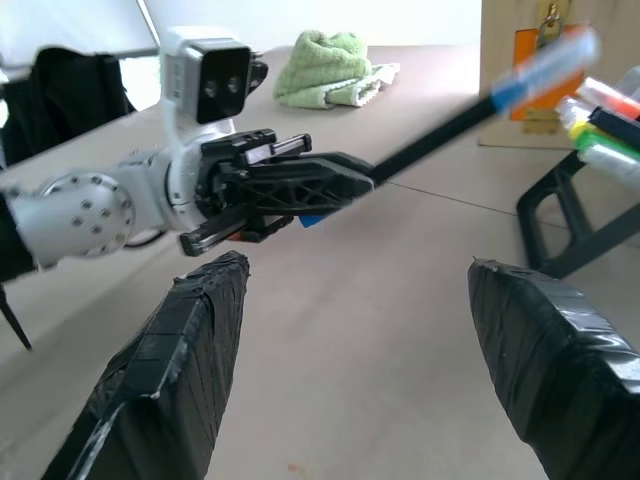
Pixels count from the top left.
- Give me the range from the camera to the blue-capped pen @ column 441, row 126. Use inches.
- about 6.9 inches
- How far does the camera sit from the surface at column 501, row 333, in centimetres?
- about 8.1 centimetres
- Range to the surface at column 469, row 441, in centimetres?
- about 17.7 centimetres
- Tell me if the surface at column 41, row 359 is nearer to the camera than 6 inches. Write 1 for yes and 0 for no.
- 0
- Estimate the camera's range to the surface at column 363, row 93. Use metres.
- about 0.498 metres
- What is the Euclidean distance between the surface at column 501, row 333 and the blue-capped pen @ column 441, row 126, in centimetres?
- about 11.8 centimetres
